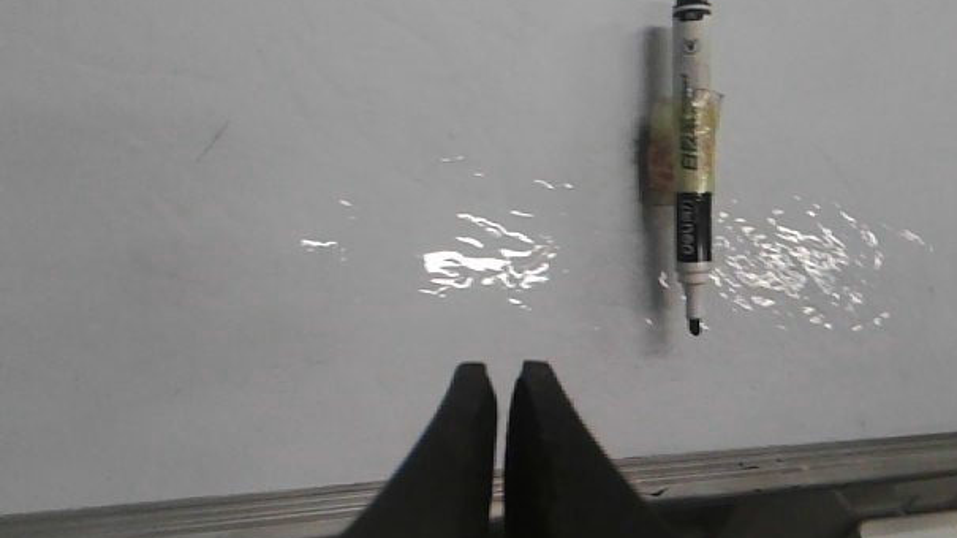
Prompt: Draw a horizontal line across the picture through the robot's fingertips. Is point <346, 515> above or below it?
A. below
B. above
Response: A

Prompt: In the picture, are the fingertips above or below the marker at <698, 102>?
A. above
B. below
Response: B

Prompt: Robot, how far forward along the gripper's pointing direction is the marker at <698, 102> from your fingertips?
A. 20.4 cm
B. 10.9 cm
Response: A

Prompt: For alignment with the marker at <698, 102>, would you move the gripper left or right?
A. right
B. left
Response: A

